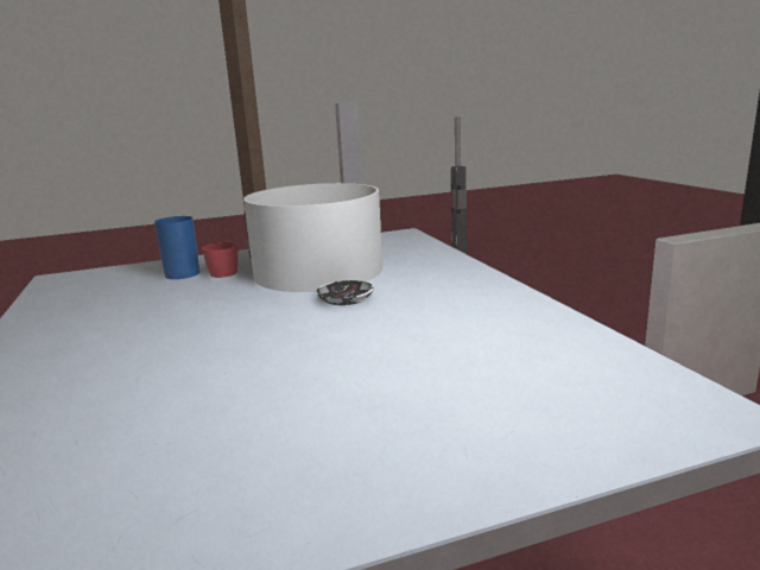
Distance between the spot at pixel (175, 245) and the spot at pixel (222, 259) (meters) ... 0.092 m
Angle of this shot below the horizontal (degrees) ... 18°
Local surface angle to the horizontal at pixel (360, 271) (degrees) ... 90°
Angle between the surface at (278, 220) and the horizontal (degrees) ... 90°
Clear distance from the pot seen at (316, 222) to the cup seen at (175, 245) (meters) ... 0.113 m
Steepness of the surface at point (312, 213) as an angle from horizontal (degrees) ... 90°
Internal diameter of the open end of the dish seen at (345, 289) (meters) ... 0.085 m
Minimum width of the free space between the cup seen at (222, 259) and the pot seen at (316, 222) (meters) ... 0.031 m
